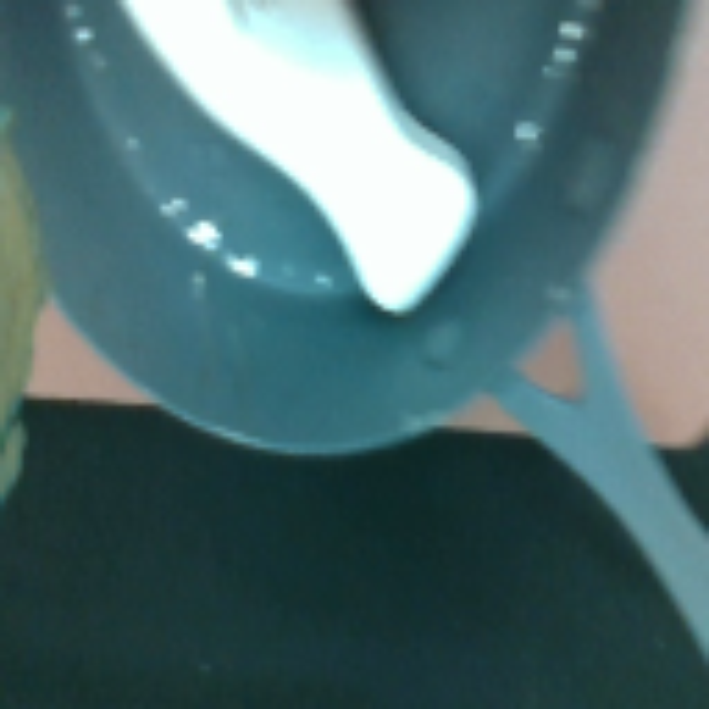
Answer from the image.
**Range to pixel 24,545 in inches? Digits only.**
9.2

